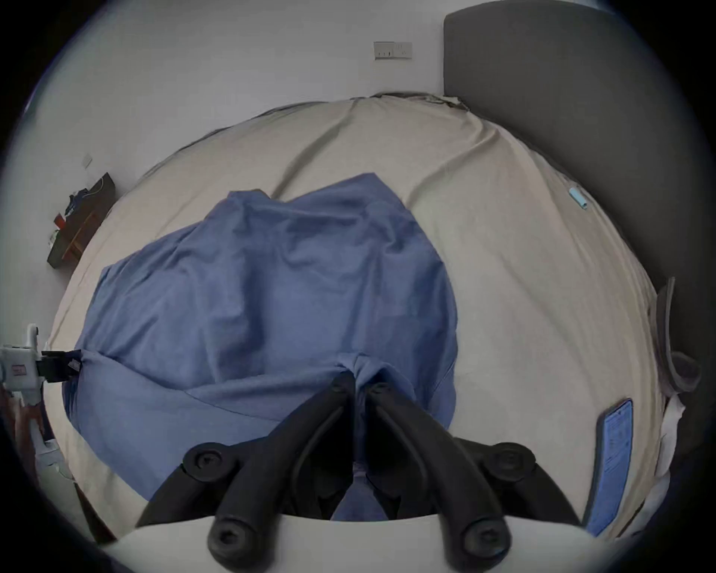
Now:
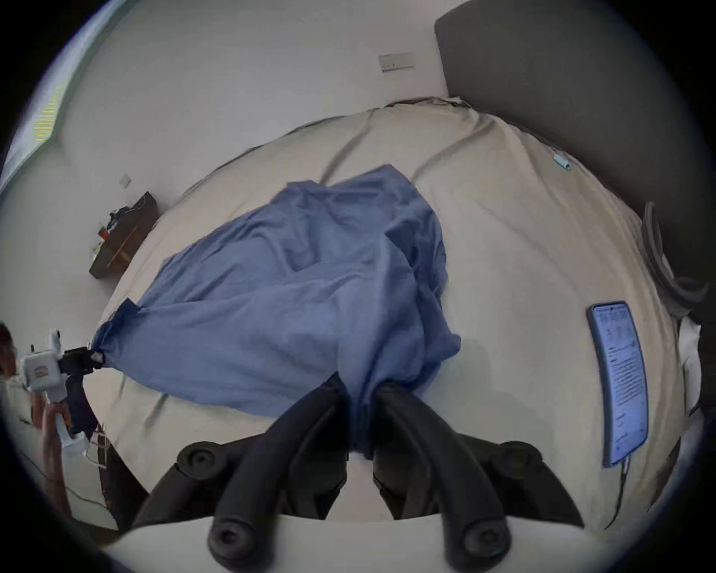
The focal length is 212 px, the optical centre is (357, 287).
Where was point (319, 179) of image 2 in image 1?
[272, 188]
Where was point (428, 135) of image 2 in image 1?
[423, 139]
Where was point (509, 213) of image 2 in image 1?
[536, 284]
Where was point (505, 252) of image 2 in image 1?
[530, 357]
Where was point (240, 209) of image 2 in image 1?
[178, 218]
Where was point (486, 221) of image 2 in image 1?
[510, 298]
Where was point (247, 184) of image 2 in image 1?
[195, 180]
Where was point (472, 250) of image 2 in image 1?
[490, 354]
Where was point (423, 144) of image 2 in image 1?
[417, 150]
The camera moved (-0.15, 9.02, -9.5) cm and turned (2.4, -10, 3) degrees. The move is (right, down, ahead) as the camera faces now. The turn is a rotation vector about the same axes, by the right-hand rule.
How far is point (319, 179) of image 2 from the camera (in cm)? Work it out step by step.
In image 1: (272, 188)
Lens distortion: too large to triangulate
Depth ≈ 40.0 cm
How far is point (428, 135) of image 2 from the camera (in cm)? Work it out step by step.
In image 1: (423, 139)
Lens distortion: too large to triangulate
Depth ≈ 42.9 cm
